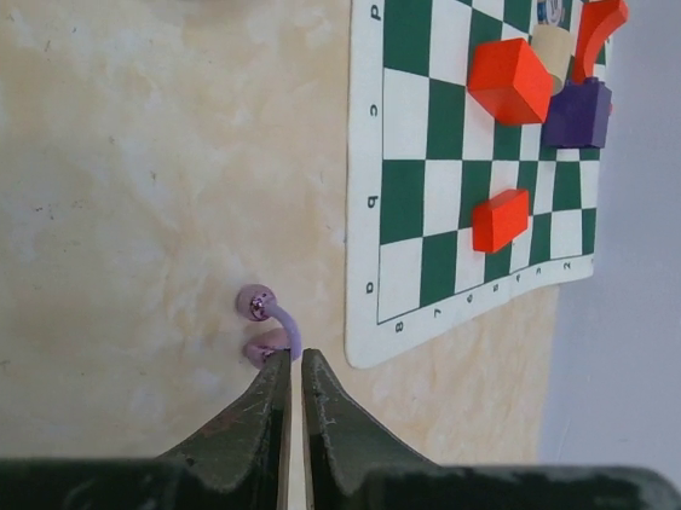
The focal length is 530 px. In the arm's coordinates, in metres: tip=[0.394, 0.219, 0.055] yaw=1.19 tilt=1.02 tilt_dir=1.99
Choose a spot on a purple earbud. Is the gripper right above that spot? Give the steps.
Purple earbud: at (259, 306)
Spot straight below the gripper: (210, 336)
Offset right in the picture ≈ 0.021 m
Offset up in the picture ≈ 0.007 m
Picture right, in the arm's axes = (cos(yaw), sin(yaw)) = (cos(1.19), sin(1.19)) = (0.372, 0.928)
Picture up, in the arm's axes = (-sin(yaw), cos(yaw)) = (-0.928, 0.372)
Move = offset right × picture right + offset up × picture up = 0.021 × (0.372, 0.928) + 0.007 × (-0.928, 0.372) = (0.001, 0.022) m
New position = tip + move = (0.394, 0.219) + (0.001, 0.022) = (0.395, 0.241) m
Length of the move = √(0.001² + 0.022²) = 0.022 m
Lined up (within 0.02 m)? 0.022 ≥ 0.02, so no
